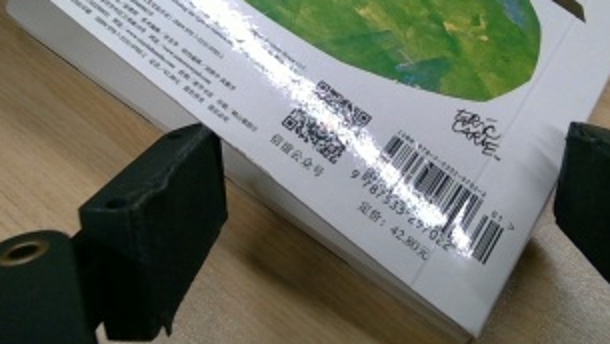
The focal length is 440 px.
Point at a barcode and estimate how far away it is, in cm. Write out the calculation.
Position in the image: (437, 187)
Opposite edges: (390, 141), (493, 244)
Span in the image = √((493 - 390)² + (244 - 141)²) = 146 px
Actual span ≈ 3.2 cm
Depth = focal length × actual span / span in the image = 440 × 3.2 / 146 = 9.6 cm
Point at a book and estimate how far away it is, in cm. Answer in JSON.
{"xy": [385, 33], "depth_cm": 11.0}
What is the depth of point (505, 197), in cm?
9.6
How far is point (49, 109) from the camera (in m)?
0.14
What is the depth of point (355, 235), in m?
0.09
